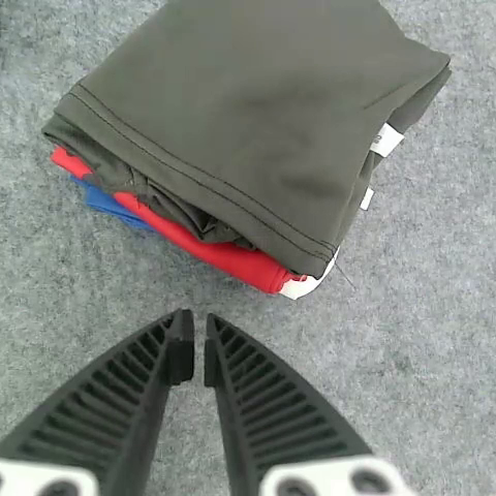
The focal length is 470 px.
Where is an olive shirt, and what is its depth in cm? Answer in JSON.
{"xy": [256, 115], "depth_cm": 23.6}
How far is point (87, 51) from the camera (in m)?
0.29
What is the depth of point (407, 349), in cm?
31.9
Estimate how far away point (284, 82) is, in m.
0.24
